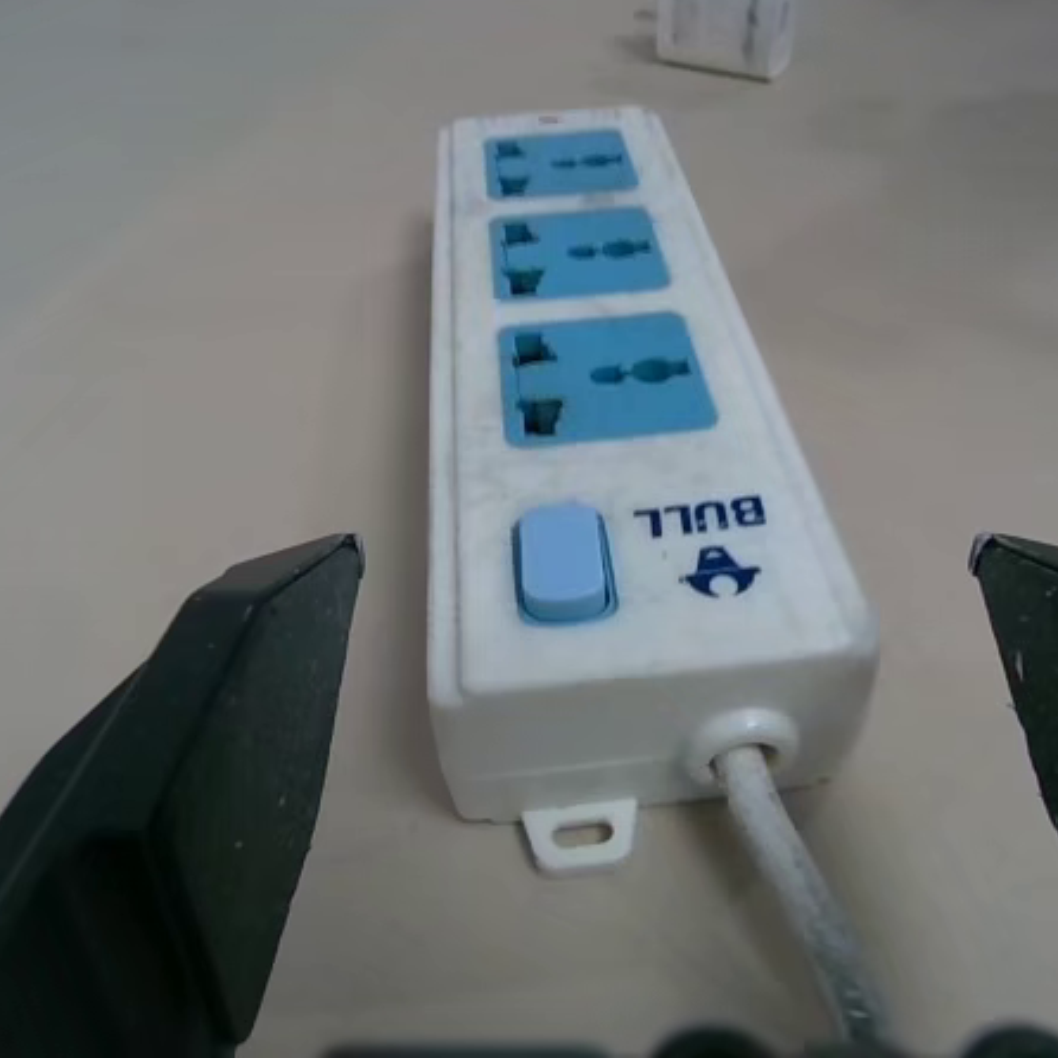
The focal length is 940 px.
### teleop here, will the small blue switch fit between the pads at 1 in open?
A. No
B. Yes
B

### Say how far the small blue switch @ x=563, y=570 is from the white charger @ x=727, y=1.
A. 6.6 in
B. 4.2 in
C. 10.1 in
C

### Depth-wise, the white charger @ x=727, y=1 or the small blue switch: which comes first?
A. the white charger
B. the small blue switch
B

